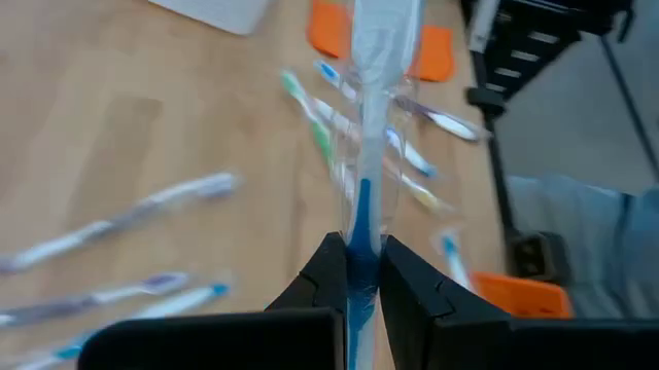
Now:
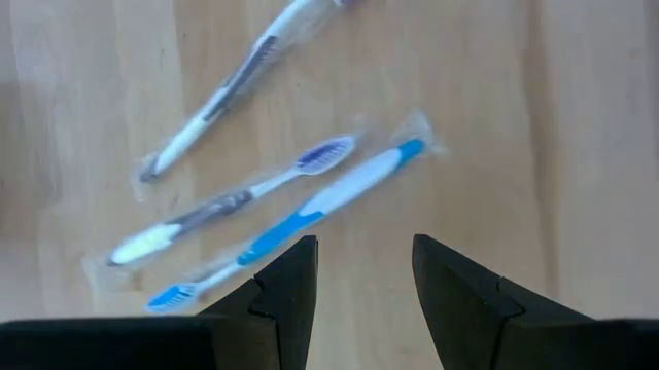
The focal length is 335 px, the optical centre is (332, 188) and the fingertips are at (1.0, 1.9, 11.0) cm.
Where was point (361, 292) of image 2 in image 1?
out of view
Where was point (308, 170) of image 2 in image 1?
[149, 289]
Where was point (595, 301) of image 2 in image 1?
out of view
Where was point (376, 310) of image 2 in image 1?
out of view
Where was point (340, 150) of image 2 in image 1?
[175, 281]
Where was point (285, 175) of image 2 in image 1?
[131, 290]
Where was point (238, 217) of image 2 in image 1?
[74, 315]
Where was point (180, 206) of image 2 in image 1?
[20, 301]
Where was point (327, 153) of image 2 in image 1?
[167, 281]
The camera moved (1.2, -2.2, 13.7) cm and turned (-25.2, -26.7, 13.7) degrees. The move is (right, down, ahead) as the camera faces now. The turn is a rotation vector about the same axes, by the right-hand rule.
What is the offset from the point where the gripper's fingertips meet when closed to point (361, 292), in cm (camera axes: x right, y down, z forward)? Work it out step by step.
Match in image 1: out of view, so can't triangulate
Estimated depth ≈ 17.7 cm
Right of the camera = (x - centre x) * depth / focal length = (361 - 332) * 17.7 / 335 = 1.5 cm
Down from the camera = (y - centre y) * depth / focal length = (292 - 188) * 17.7 / 335 = 5.5 cm
From the fingertips = (right, down, depth) - fingertips = (1.5, 5.5, 17.7) - (1.0, 1.9, 11.0) = (0.5, 3.6, 6.7) cm
Between the fingers? no
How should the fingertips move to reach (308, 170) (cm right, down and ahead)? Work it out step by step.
Match in image 1: (149, 289)
Lens distortion: small, but there's too little parallax to triangulate reliably
Estimated depth ≈ 17.5 cm
Right of the camera = (x - centre x) * depth / focal length = (308 - 332) * 17.5 / 335 = -1.3 cm
Down from the camera = (y - centre y) * depth / focal length = (170 - 188) * 17.5 / 335 = -0.9 cm
From the fingertips = (right, down, depth) - fingertips = (-1.3, -0.9, 17.5) - (1.0, 1.9, 11.0) = (-2.3, -2.8, 6.5) cm
Between the fingers? no
